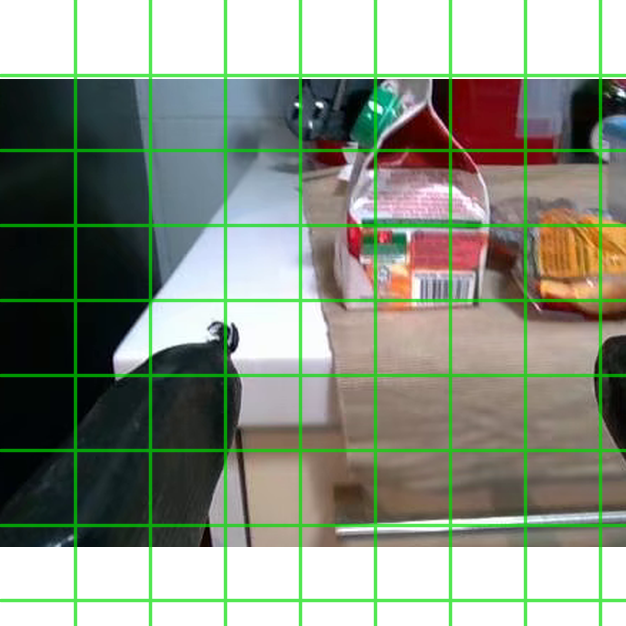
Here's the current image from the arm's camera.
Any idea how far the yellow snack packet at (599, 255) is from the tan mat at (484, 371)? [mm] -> 85
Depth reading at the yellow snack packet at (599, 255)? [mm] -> 264
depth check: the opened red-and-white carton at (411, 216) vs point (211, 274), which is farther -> point (211, 274)
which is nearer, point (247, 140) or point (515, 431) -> point (515, 431)
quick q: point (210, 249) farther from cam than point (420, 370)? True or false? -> true
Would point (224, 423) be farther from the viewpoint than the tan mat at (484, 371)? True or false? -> false
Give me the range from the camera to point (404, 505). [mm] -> 280
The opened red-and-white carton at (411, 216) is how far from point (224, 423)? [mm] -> 185
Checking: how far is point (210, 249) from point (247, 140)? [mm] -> 449
